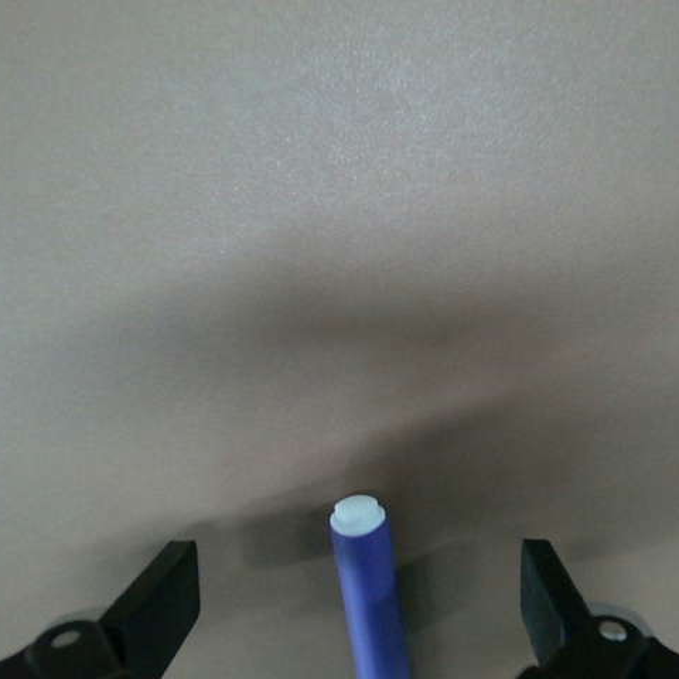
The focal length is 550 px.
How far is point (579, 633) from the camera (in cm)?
10.5
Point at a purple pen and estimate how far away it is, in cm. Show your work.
Location: (360, 534)
Edge pixels: (342, 592), (395, 584)
Size in pixels = sqrt((395 - 342)^2 + (592 - 584)^2) = 54 px
True size: about 1.5 cm
Depth = focal length * true size / size in pixels = 550 * 1.5 / 54 = 15.3 cm
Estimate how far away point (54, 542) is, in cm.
15.2
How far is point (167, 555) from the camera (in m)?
0.14
